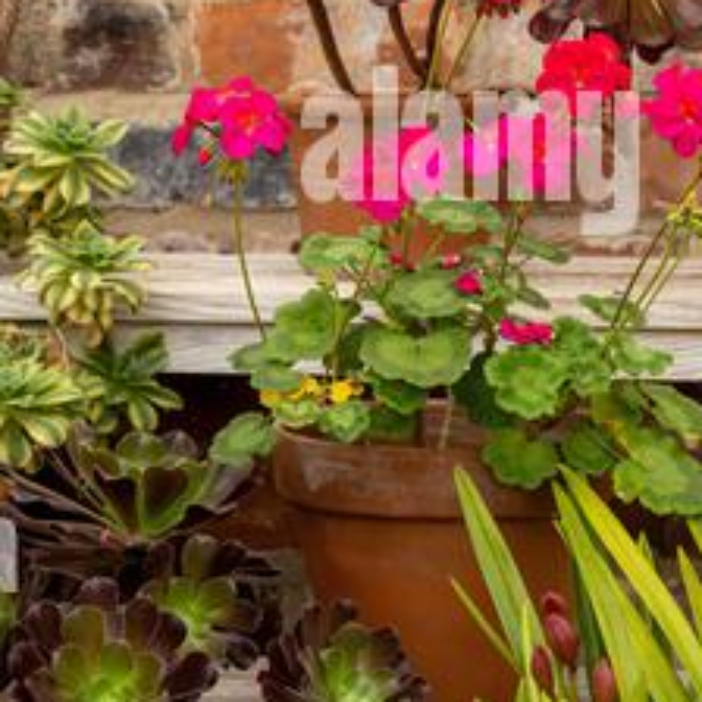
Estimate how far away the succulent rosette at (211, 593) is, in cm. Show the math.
Edge pixels: (160, 562), (272, 635)
Physical span ≈ 9.4 cm
Apparent span = sqrt((272 - 160)^2 + (635 - 562)^2) = 134 px
Focal length ≈ 4020 px
Depth = focal length * physical span / apparent span = 4020 * 9.4 / 134 = 282.0 cm
